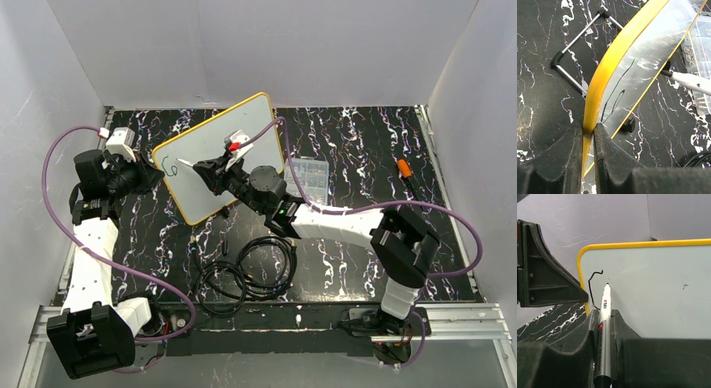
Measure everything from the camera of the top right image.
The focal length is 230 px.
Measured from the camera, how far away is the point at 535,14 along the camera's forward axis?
373mm

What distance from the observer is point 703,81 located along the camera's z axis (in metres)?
0.136

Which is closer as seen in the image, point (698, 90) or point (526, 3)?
point (698, 90)

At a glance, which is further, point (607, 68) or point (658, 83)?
point (658, 83)

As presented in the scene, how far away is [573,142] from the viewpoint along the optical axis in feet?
0.335

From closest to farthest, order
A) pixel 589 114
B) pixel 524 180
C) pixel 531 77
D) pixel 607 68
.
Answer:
1. pixel 524 180
2. pixel 607 68
3. pixel 589 114
4. pixel 531 77

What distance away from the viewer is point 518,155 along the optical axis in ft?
1.014

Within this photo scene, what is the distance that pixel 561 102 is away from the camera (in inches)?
14.01

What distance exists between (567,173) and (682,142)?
40.0 cm

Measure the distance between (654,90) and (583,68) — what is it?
0.459 ft

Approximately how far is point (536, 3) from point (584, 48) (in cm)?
11.0

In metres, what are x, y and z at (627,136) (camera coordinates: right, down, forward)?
(0.022, 0.066, 0.392)

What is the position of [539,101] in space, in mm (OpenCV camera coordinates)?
(-112, 7, 341)

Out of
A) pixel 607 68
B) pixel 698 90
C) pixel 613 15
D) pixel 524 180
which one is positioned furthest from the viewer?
pixel 613 15

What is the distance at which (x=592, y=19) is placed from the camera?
1.383 ft

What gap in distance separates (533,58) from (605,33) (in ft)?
0.467

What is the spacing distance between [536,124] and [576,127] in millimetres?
225

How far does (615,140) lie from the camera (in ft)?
1.252

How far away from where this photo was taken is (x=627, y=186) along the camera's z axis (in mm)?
36

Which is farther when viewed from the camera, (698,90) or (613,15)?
(613,15)

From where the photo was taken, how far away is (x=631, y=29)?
99 mm

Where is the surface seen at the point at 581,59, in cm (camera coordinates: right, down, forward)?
(-5.5, -6.3, 39.1)

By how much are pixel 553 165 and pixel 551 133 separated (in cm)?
27.3
